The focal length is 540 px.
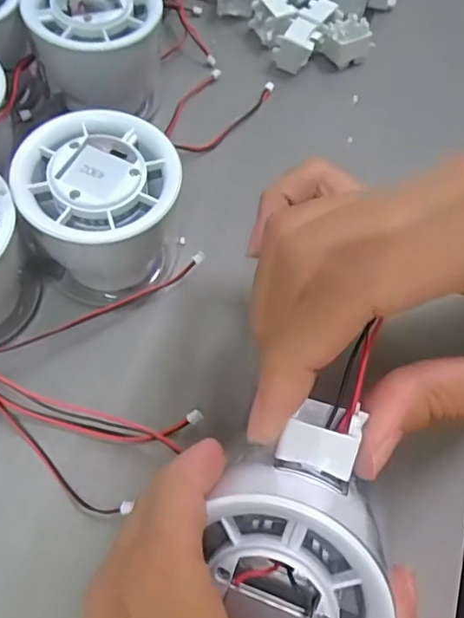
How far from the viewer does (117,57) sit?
22.1 centimetres

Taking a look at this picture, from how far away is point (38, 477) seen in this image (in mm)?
189

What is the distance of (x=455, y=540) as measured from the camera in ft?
0.643

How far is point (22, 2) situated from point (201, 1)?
0.403ft

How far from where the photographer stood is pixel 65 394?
8.06 inches

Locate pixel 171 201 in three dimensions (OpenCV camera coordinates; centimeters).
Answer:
(-2.1, -3.7, 18.4)

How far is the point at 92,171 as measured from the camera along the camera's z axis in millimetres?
186

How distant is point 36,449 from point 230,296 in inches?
3.85

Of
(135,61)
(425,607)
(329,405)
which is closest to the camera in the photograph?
(329,405)

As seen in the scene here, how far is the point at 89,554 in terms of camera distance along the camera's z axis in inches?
7.07

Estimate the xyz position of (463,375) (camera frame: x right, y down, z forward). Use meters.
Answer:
(0.062, 0.018, 0.147)

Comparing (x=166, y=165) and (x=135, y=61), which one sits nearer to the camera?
(x=166, y=165)

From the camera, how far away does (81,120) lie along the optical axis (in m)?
0.195

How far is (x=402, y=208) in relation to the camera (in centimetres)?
14.3

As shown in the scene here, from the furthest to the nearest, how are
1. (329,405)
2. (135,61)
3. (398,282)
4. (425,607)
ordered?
(135,61) → (425,607) → (329,405) → (398,282)

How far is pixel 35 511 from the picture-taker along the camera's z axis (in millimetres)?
184

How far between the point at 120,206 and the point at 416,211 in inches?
3.73

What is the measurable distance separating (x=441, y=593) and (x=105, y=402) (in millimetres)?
137

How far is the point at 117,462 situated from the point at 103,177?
0.102 meters

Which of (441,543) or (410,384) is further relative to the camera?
(441,543)

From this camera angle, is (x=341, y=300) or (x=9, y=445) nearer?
(x=341, y=300)

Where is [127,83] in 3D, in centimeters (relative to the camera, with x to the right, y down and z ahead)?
(-4.7, -10.1, 23.9)

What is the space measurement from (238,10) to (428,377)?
0.249m
